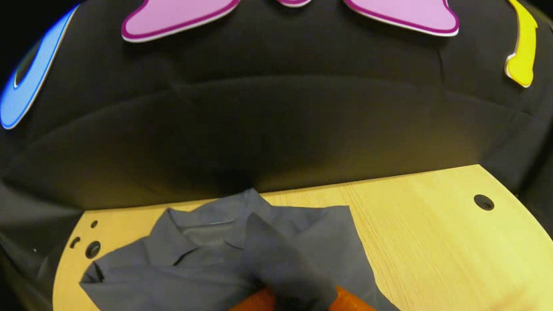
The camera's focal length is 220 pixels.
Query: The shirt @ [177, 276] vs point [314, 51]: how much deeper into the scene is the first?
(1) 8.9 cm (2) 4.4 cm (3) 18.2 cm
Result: 2
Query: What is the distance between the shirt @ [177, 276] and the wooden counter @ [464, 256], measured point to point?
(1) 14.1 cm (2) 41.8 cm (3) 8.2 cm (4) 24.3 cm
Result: 2
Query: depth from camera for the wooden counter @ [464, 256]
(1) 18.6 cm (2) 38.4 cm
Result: 1
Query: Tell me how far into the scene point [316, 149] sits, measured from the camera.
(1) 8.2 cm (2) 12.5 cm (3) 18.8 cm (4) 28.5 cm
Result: 4
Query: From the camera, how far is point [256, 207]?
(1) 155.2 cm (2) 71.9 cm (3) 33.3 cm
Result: 3
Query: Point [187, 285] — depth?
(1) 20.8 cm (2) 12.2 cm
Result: 1
